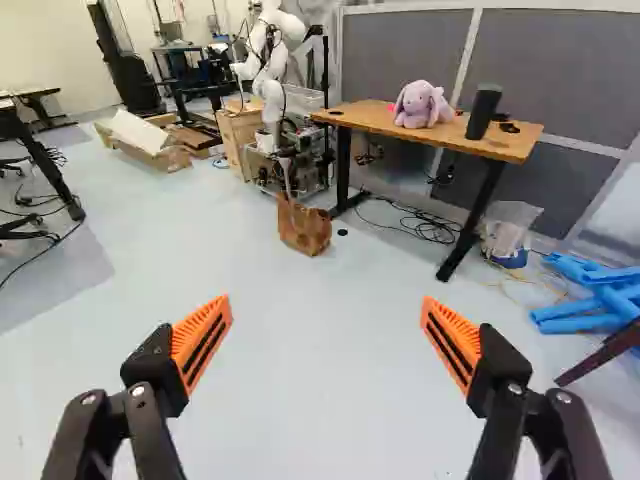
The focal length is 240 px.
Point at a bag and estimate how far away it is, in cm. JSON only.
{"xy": [305, 228], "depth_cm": 140.3}
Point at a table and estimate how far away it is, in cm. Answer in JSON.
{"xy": [375, 120], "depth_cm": 121.2}
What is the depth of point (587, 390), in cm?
87.1
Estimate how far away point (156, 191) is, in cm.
211.5
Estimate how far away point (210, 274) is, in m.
1.352
